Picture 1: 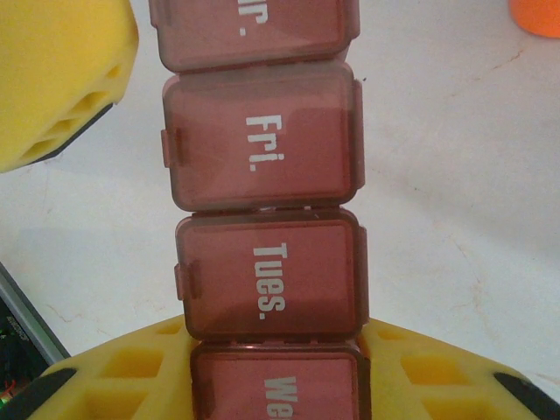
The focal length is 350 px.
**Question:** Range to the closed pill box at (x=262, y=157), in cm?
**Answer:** The depth is 6.8 cm.

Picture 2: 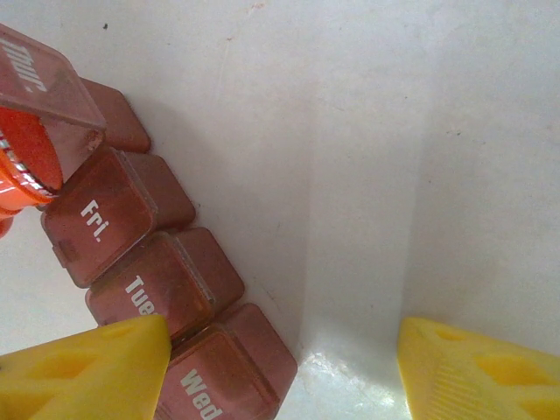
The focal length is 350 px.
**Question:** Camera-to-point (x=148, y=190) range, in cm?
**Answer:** Around 9.4 cm.

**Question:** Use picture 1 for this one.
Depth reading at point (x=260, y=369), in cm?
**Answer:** Looks like 7.1 cm.

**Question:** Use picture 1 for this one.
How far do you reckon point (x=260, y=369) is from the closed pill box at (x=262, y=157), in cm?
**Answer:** I get 4.4 cm.

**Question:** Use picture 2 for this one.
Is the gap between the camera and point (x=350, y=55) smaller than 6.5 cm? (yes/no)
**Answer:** no

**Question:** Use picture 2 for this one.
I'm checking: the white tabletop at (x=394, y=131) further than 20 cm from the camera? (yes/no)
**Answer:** no

